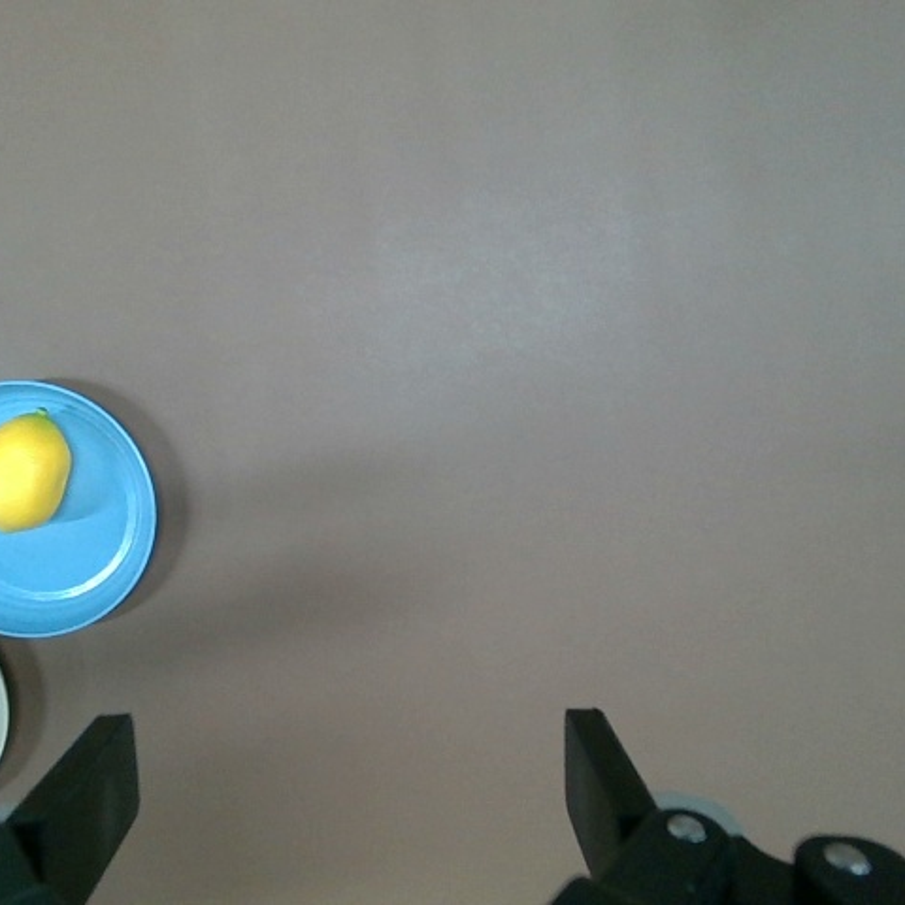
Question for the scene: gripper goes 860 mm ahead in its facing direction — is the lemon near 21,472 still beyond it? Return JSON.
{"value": false}
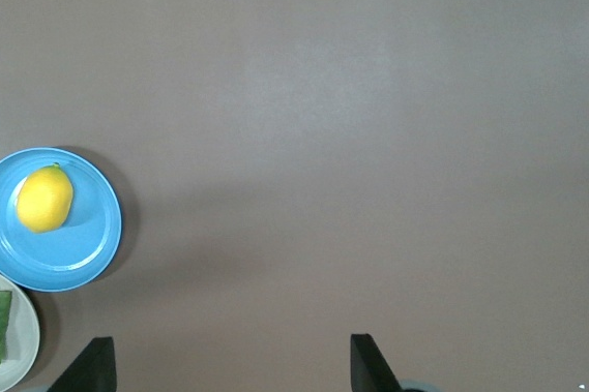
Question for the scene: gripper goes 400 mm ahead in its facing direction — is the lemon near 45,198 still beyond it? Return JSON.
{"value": false}
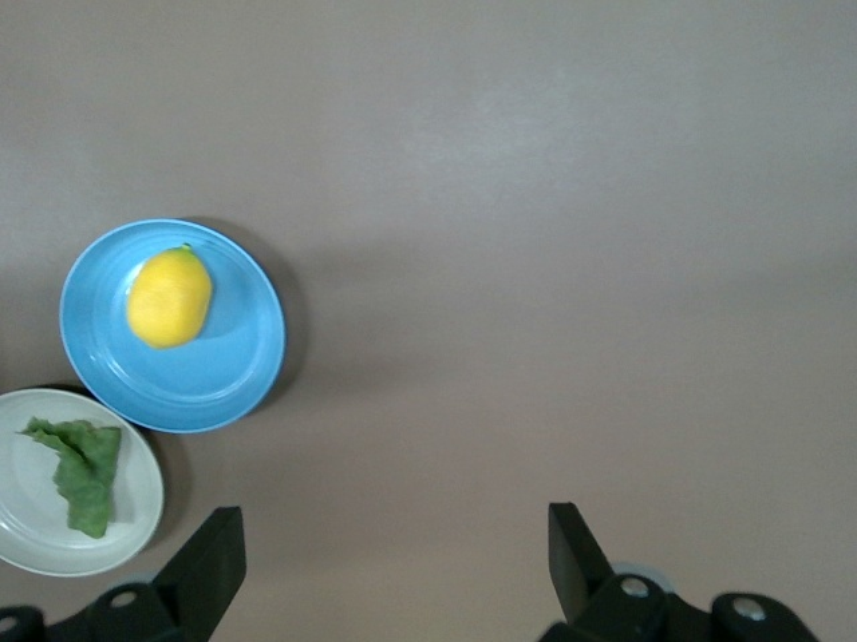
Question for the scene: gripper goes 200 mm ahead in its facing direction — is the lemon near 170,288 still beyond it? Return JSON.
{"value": true}
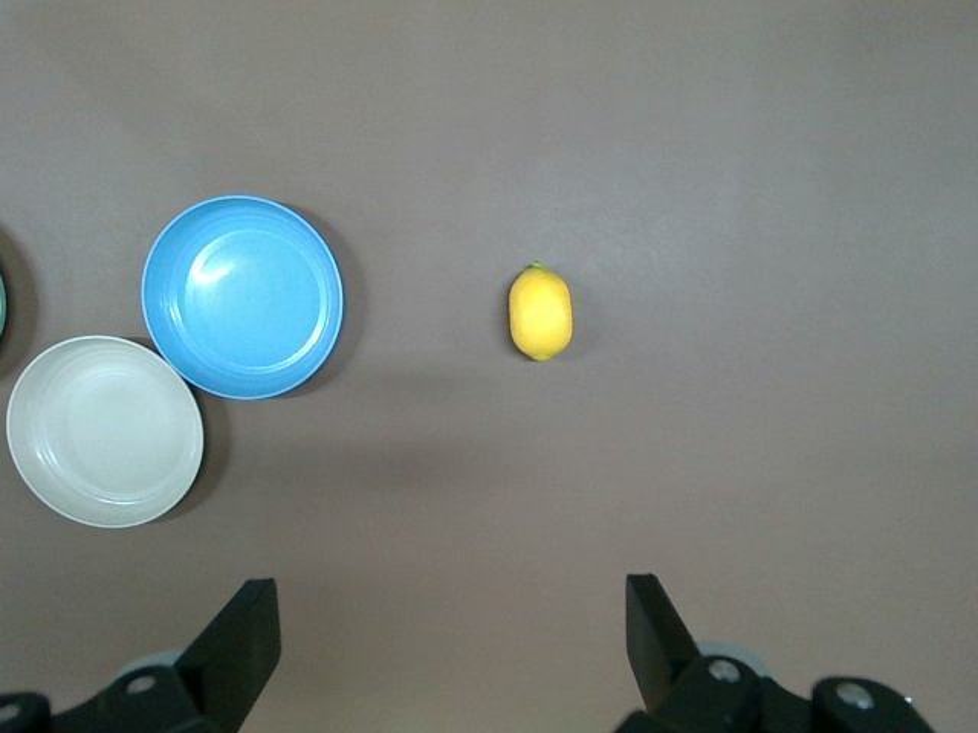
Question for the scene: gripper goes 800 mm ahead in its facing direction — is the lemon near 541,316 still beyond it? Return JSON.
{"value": false}
